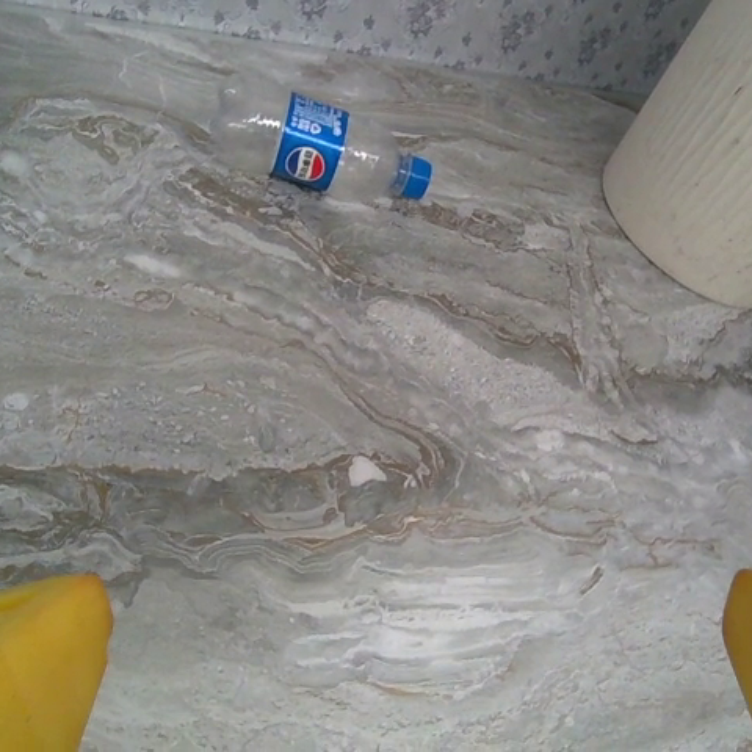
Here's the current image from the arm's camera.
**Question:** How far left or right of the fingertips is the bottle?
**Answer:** left 9.4 cm

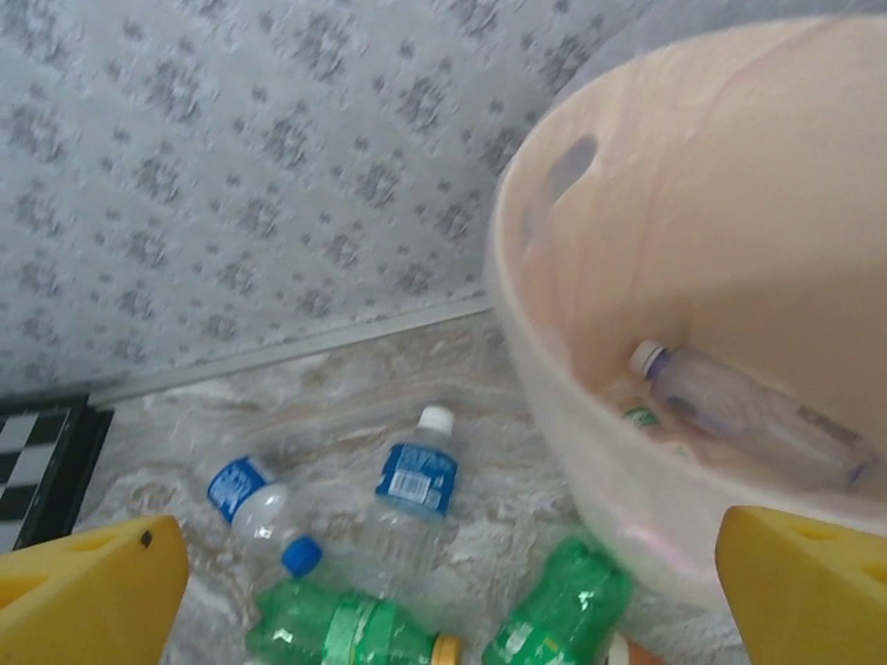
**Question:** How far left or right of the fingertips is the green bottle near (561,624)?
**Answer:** right 7.7 cm

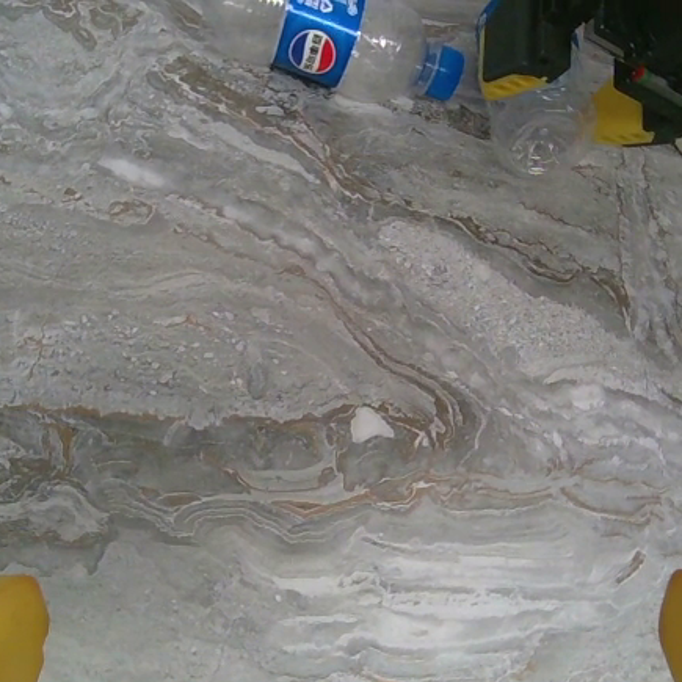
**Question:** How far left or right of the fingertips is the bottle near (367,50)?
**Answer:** right 1.0 cm

